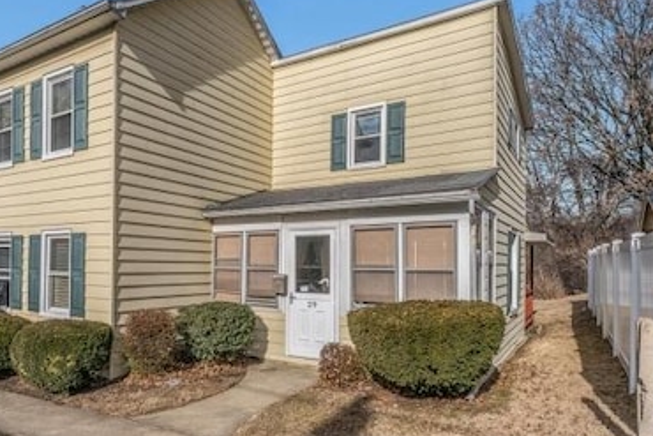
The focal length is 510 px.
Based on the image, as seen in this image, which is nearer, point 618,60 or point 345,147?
point 345,147

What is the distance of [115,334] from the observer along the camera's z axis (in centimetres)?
798

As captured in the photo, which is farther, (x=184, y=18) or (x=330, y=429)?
(x=184, y=18)

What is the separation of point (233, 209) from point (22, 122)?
464cm

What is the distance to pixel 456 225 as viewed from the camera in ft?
27.5

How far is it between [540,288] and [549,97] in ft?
30.4

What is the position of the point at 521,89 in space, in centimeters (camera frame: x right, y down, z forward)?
(450, -297, 1317)

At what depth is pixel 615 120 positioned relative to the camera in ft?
84.0

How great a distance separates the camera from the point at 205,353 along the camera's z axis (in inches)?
346

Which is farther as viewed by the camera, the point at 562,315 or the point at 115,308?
the point at 562,315

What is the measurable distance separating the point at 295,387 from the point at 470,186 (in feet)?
13.4

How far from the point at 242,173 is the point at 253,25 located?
3.74 m

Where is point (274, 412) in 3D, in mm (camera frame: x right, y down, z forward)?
(-696, 2549, 6418)

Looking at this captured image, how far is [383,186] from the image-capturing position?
9.63 m

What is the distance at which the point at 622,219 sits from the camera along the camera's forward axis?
27055 mm

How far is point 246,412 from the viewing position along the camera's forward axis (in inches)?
254

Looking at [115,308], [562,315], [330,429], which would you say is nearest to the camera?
[330,429]

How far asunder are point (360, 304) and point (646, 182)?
65.6 ft

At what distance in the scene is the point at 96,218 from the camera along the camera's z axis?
8.35m

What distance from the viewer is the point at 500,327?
7.26 metres

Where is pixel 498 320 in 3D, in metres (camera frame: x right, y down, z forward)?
(2.31, 1.43, 7.25)

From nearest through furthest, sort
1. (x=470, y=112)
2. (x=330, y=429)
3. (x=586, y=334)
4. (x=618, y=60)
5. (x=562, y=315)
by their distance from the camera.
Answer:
(x=330, y=429)
(x=470, y=112)
(x=586, y=334)
(x=562, y=315)
(x=618, y=60)

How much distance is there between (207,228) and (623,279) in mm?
7395
